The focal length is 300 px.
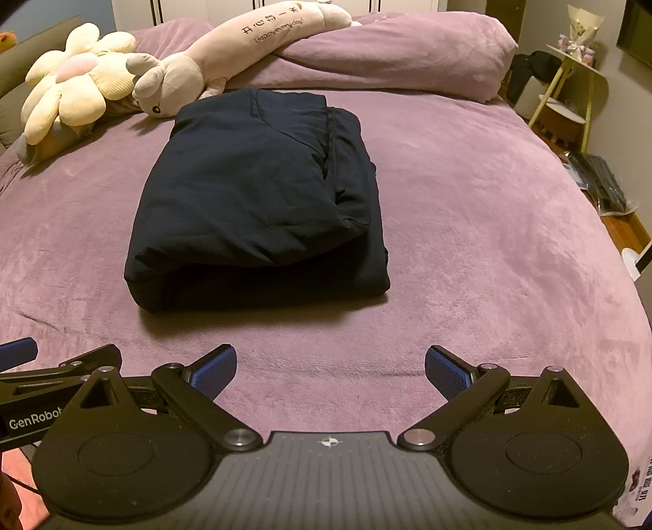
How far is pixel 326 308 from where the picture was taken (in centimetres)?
29.0

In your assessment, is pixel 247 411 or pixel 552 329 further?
pixel 552 329

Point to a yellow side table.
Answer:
[587, 112]

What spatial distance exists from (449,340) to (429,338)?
0.020 m

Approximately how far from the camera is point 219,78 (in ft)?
2.046

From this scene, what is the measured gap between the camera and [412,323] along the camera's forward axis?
10.89 inches

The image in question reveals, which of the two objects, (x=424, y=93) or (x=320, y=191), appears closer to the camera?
(x=320, y=191)

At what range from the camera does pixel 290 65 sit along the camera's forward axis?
2.093 ft

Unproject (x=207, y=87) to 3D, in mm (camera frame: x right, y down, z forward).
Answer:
(-316, -488, 629)

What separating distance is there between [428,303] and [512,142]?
47.0 cm

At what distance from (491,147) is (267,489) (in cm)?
61.7

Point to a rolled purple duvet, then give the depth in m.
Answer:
[391, 53], 0.575 m

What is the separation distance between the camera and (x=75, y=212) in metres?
0.415

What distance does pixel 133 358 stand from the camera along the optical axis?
0.846 feet

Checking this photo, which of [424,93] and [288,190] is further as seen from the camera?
[424,93]

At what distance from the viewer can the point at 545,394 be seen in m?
0.065

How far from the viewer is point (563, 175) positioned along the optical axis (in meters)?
0.454

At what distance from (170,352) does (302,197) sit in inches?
7.57

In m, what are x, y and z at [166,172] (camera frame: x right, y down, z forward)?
(-0.174, -0.111, 0.278)
